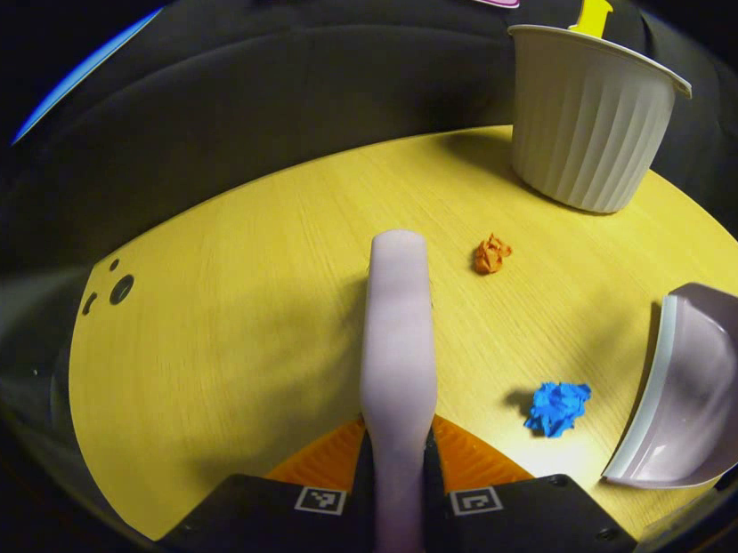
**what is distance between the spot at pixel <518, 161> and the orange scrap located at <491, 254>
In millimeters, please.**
Approximately 181 millimeters

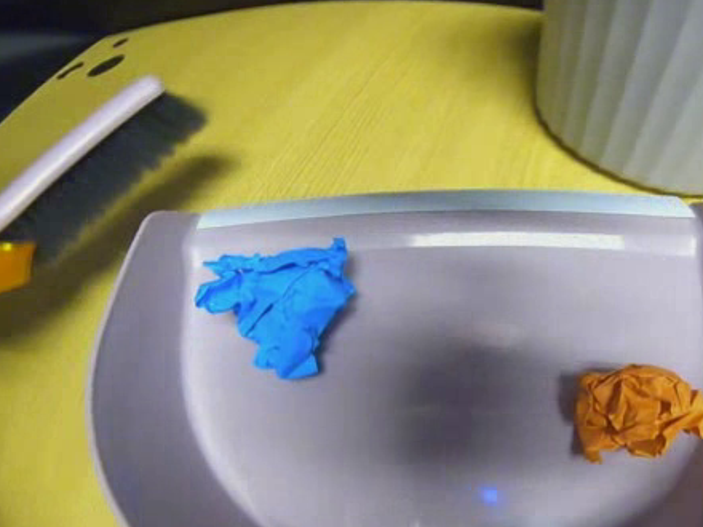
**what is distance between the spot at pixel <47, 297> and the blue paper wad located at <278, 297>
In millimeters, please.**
Approximately 249 millimeters

